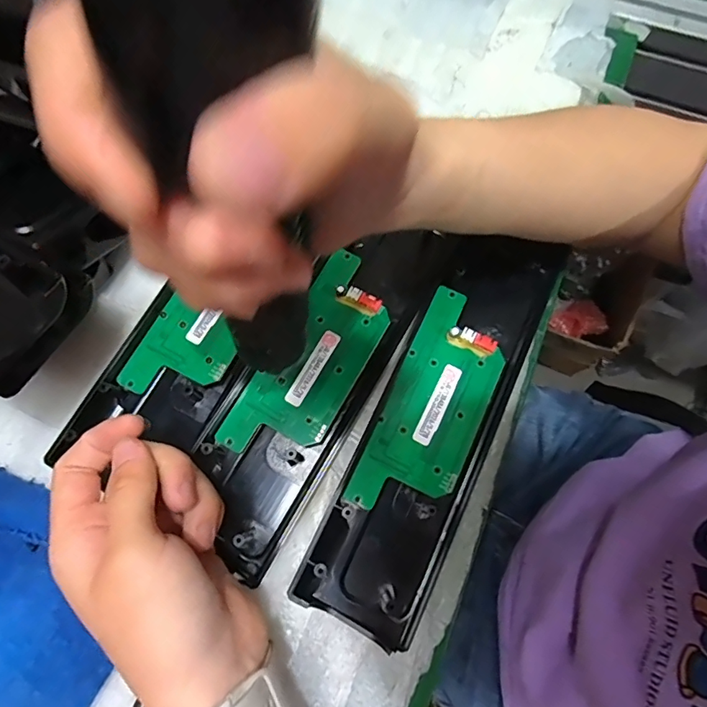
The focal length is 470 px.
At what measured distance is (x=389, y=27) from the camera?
36.2 cm

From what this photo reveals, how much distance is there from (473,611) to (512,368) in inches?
9.09

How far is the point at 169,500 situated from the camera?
0.204m

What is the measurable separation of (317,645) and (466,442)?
0.133 m

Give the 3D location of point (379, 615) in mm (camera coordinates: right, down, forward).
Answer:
(14, 138, 247)

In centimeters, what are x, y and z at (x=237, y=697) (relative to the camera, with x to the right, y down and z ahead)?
(-4.2, 12.4, 17.0)

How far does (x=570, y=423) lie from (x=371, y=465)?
0.844 feet

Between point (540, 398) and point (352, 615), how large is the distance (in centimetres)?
29.7

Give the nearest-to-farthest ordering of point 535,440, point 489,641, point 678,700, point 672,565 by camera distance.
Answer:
point 678,700 < point 672,565 < point 489,641 < point 535,440

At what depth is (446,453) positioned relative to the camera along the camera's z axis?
0.265 m

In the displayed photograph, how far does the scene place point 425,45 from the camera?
0.358 metres

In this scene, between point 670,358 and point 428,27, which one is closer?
point 428,27

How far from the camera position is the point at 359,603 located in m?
0.249

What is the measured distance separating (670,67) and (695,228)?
0.241m

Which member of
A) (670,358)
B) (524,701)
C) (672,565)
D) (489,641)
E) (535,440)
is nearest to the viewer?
(672,565)

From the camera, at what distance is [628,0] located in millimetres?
373

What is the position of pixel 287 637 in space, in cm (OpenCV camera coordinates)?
(-3.4, 14.7, 24.4)

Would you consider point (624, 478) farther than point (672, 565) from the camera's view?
Yes

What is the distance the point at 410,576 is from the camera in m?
0.254

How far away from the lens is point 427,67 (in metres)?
0.352

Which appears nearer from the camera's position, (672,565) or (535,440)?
(672,565)

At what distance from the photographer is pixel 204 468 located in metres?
0.270

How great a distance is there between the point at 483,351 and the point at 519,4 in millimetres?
289
